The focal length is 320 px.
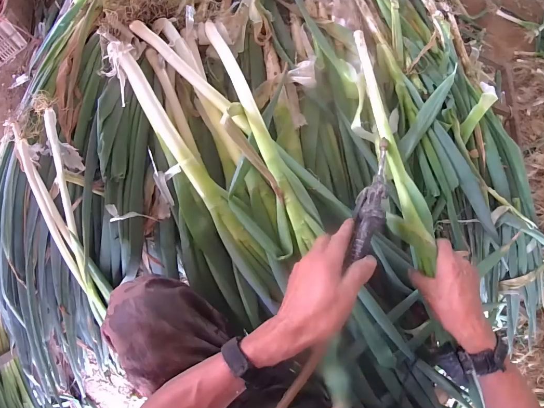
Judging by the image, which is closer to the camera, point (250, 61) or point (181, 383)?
point (181, 383)

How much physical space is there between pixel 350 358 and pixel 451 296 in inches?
7.28

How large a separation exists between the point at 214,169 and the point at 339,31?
0.390 m

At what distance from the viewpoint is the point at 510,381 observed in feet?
0.887

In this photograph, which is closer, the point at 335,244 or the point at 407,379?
the point at 335,244

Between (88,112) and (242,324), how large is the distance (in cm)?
44.8

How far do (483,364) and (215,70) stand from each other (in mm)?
667

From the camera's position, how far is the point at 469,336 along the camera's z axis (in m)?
0.313

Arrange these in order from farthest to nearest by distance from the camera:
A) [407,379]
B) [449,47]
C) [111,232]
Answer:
[449,47]
[111,232]
[407,379]

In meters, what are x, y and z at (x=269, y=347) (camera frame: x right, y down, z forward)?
(-0.007, 0.146, 0.305)

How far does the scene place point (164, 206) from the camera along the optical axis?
0.525 metres

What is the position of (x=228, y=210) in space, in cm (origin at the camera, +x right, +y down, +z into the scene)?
(-6.6, 1.0, 48.4)

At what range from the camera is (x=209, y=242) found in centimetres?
49.0

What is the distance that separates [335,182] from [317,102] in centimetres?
15.3

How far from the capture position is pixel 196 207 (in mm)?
497

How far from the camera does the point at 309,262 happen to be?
0.347m

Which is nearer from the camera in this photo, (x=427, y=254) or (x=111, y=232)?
(x=427, y=254)

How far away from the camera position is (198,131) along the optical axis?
559mm

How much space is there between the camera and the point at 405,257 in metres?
0.512

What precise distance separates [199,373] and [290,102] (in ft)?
1.523

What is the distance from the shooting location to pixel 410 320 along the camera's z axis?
49.1 cm

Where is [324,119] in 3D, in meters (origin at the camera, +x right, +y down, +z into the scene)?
(0.094, -0.155, 0.563)

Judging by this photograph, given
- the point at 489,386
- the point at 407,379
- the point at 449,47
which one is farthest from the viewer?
the point at 449,47
